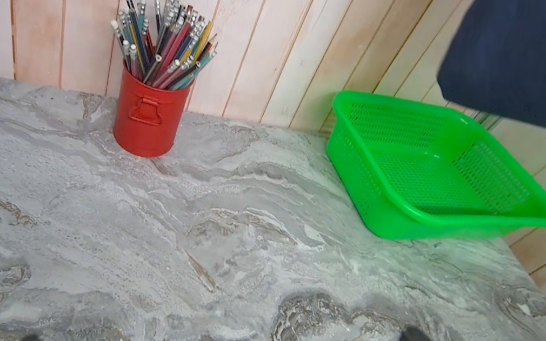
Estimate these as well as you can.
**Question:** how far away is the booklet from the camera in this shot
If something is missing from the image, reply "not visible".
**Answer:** not visible

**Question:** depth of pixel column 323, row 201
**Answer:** 602 mm

